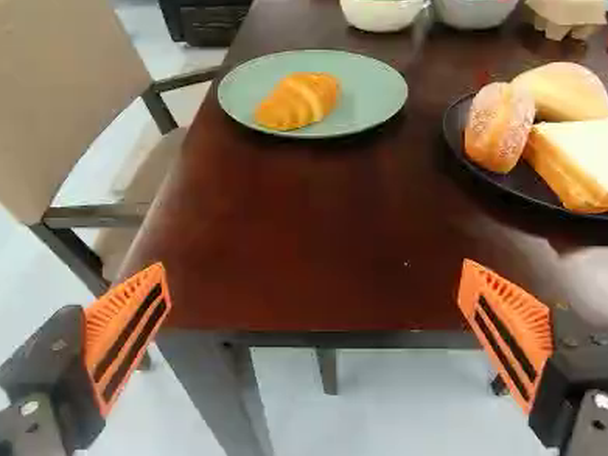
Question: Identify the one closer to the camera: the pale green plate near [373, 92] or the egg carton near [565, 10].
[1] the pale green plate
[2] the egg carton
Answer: [1]

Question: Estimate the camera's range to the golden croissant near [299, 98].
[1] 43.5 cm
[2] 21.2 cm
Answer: [1]

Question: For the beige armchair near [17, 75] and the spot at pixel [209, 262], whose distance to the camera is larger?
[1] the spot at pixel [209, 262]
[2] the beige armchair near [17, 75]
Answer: [2]

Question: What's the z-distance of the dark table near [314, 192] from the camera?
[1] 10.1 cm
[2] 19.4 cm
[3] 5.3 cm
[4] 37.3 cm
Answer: [4]

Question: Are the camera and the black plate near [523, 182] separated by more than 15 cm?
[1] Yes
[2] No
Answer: [1]

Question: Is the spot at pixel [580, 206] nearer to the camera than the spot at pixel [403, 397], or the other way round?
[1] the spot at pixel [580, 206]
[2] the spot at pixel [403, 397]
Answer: [1]

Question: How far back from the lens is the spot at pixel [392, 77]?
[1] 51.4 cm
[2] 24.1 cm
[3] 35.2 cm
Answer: [1]

